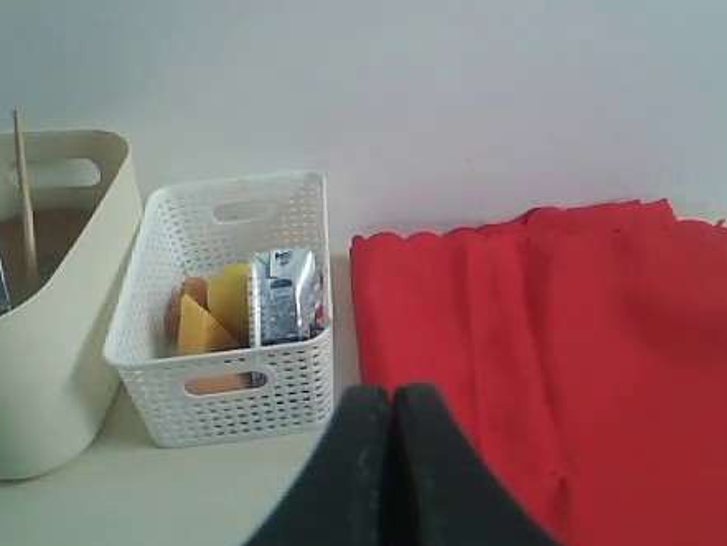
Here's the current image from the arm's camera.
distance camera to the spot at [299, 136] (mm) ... 680
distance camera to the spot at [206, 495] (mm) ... 548
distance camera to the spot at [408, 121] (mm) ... 672
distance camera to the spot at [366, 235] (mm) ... 745
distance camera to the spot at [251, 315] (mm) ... 570
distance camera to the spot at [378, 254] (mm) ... 694
